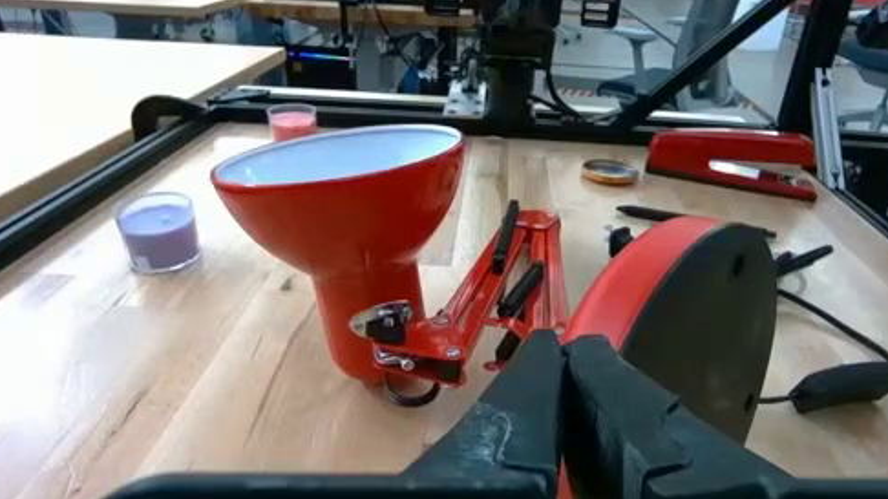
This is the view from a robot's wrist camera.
<question>Side of the white-lined shade with respect to the end effector: left or right?</question>
<answer>I'd say left.</answer>
<question>Tell me the along-axis distance from the gripper's tips to the white-lined shade. Use m.</question>
<answer>Approximately 0.193 m.</answer>
